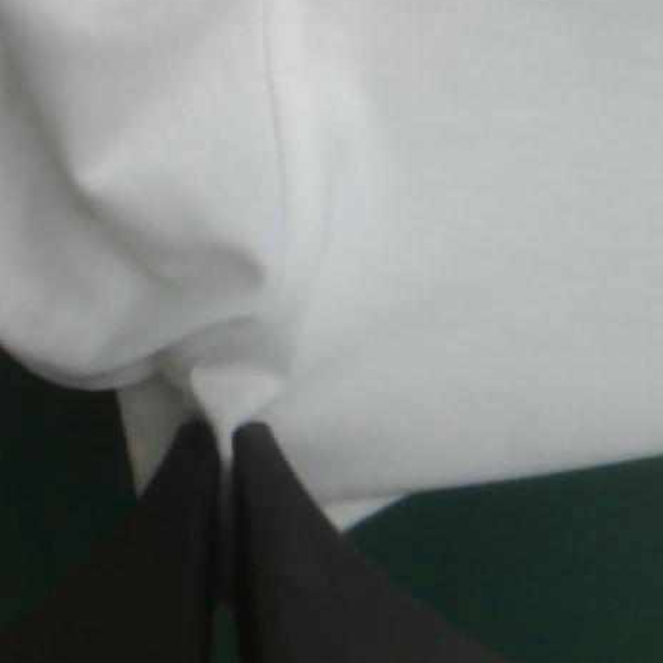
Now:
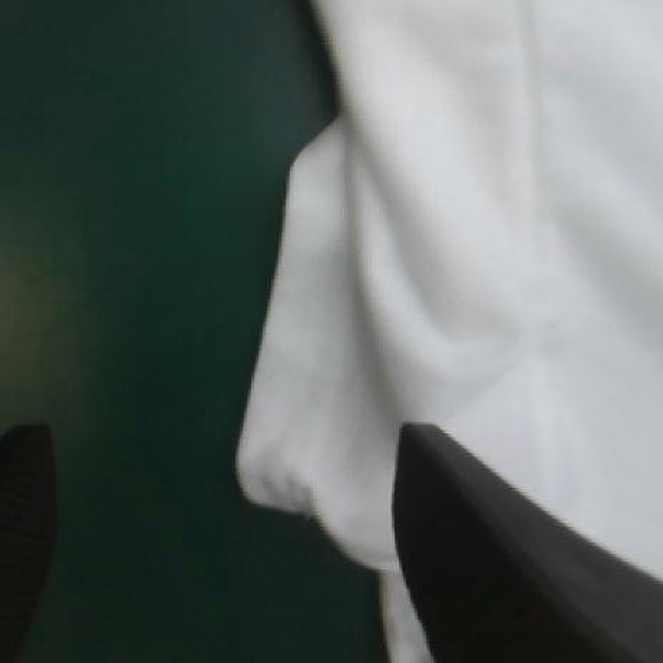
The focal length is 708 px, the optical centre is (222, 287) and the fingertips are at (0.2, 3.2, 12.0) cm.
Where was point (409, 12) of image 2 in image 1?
out of view
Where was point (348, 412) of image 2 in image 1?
[17, 147]
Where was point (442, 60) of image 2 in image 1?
out of view
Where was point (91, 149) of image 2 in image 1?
out of view
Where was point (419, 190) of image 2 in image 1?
out of view
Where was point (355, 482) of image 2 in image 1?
[36, 260]
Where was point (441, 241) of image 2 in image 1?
out of view
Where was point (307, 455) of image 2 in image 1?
out of view
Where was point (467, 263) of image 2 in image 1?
out of view
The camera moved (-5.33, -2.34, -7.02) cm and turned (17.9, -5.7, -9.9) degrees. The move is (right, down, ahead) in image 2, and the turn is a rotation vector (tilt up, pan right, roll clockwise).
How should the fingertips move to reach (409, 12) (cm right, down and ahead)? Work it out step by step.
Same point in image 1: out of view, so can't triangulate
Estimated depth ≈ 17.5 cm
Right of the camera = (x - centre x) · depth / focal length = (409 - 222) · 17.5 / 708 = 4.6 cm
Down from the camera = (y - centre y) · depth / focal length = (12 - 287) · 17.5 / 708 = -6.8 cm
Offset = (right, down, depth) - fingertips = (4.6, -6.8, 17.5) - (0.2, 3.2, 12.0) = (4.4, -10.0, 5.5) cm
Between the fingers? no
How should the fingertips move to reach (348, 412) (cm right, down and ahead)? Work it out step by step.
Same point in image 1: (17, 147)
Lens distortion: small
Corrected for the turn = (17, 147) rotated by (-17.9, 5.7, 9.9) degrees = (102, 344)
Parallax in x = 102 - 348 = -246 px
Pixels from centre = 102 - 222 = -120 px
Depth = (focal length · move right - pixels from centre · move ahead) / parallax = (708 · (-5.33) - (-120) · (-7.02)) / (-246) = (-3773.64 - 842.4) / (-246) = -4616.04 / (-246) = 18.8 cm
Right of the camera = (x - centre x) · depth / focal length = (348 - 222) · 18.8 / 708 = 3.3 cm
Down from the camera = (y - centre y) · depth / focal length = (412 - 287) · 18.8 / 708 = 3.3 cm
Offset = (right, down, depth) - fingertips = (3.3, 3.3, 18.8) - (0.2, 3.2, 12.0) = (3.1, 0.1, 6.8) cm
Between the fingers? no
